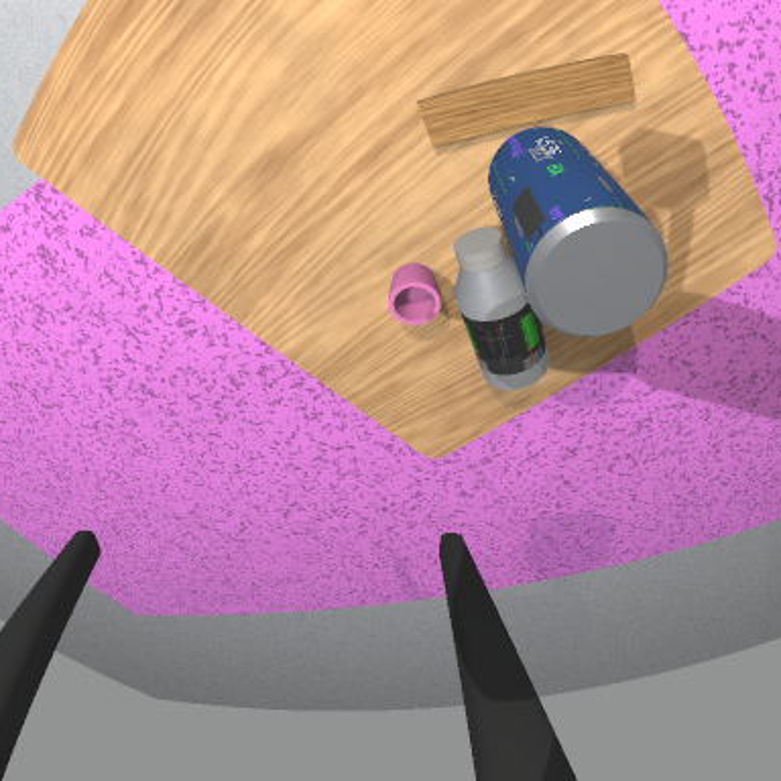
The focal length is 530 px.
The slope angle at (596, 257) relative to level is 0 degrees.
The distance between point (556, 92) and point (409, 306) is 16.9 centimetres.
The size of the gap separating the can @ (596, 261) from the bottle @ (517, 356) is 0.6 centimetres.
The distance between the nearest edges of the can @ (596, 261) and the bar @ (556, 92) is 0.5 centimetres.
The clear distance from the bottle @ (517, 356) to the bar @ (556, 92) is 5.7 centimetres.
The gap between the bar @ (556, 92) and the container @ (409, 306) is 8.2 centimetres.
